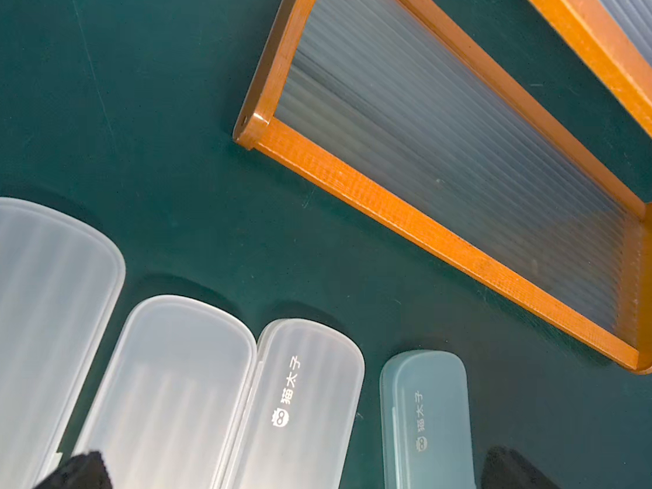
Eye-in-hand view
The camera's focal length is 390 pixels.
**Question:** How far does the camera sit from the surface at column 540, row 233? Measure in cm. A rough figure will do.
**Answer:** 39 cm

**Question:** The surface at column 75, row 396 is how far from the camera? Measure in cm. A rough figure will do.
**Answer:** 18 cm

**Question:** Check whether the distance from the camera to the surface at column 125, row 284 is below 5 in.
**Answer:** no

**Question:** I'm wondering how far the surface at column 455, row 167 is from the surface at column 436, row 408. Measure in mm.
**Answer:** 177 mm

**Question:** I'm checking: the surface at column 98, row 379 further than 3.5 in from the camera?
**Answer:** yes

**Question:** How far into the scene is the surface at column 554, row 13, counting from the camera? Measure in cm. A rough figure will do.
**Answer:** 16 cm

